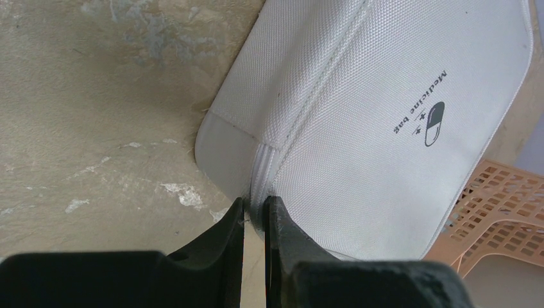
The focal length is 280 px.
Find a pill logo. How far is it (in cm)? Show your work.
Pixel: (435, 115)
Edges: (429, 146), (438, 102)
Span in pixels = √((438 − 429)² + (146 − 102)²) = 45 px
True span ≈ 3.4 cm
Distance = focal length × true span / span in pixels = 280 × 3.4 / 45 = 21.2 cm
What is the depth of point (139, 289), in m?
0.032
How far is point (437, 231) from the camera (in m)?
0.268
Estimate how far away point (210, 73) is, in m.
0.191
